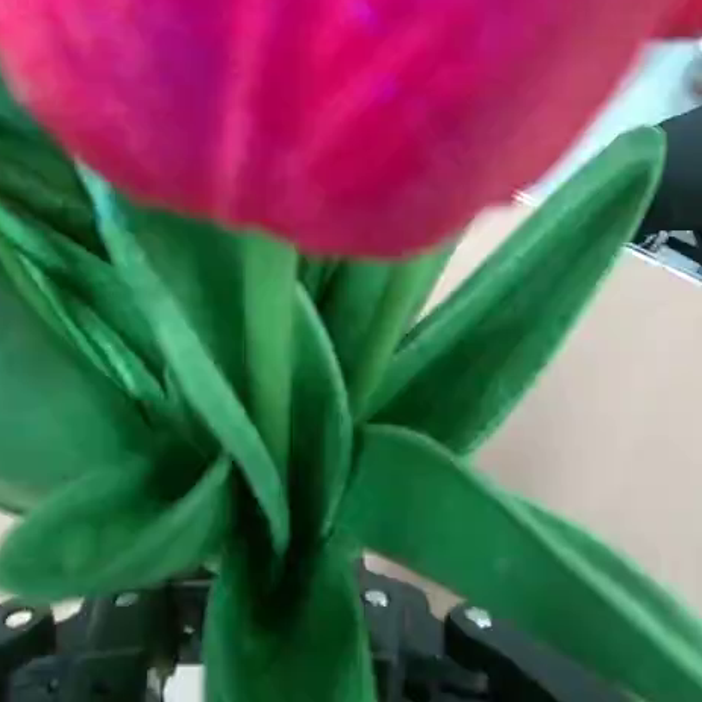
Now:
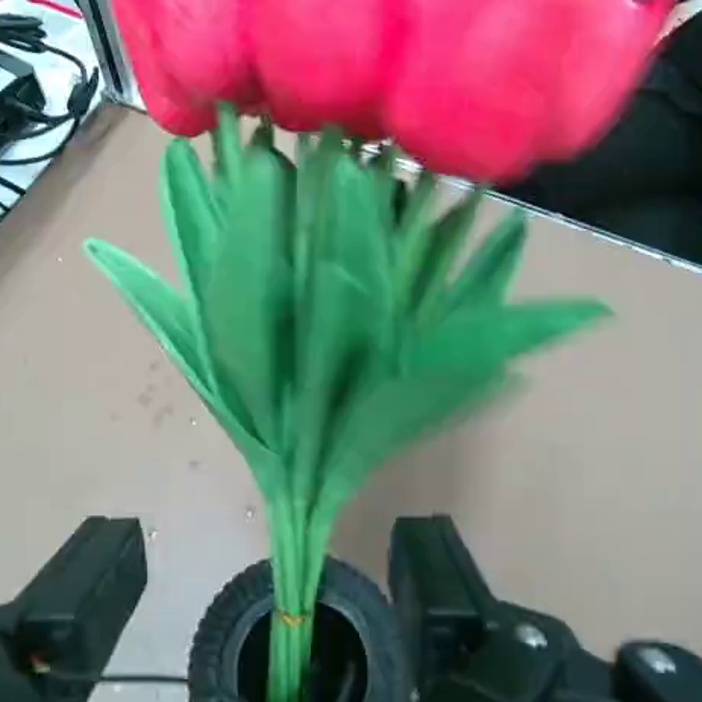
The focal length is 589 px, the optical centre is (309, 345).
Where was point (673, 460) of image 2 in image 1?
out of view
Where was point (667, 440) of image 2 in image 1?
out of view
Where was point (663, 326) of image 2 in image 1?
out of view
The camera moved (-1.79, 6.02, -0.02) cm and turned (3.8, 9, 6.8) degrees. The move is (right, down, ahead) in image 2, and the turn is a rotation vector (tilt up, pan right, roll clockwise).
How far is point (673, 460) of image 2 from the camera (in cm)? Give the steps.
In image 1: out of view, so can't triangulate
Depth by eye ≈ 48.1 cm
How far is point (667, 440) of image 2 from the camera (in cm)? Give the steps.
In image 1: out of view, so can't triangulate
Depth by eye ≈ 48.9 cm
